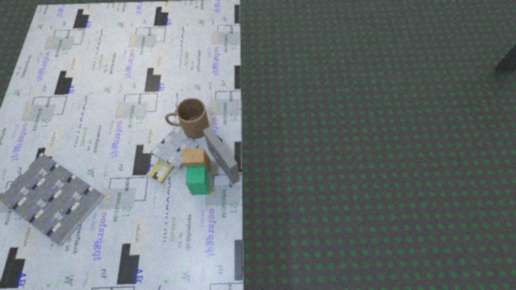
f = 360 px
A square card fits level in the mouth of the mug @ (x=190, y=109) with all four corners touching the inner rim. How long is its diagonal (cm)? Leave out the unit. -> 7.7
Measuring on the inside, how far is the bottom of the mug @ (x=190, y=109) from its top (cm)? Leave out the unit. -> 9.5
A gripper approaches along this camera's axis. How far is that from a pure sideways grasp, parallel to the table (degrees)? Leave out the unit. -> 62
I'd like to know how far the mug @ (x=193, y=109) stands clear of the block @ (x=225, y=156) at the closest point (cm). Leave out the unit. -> 4.7
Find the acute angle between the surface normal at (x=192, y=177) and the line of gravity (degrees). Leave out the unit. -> 0
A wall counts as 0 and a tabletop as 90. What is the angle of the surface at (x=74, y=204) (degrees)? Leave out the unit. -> 90
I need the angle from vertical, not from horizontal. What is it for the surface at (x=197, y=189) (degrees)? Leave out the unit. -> 0
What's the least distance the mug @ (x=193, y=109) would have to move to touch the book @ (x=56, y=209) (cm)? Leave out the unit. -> 27.4
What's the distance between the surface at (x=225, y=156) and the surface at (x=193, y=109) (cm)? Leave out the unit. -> 24.1
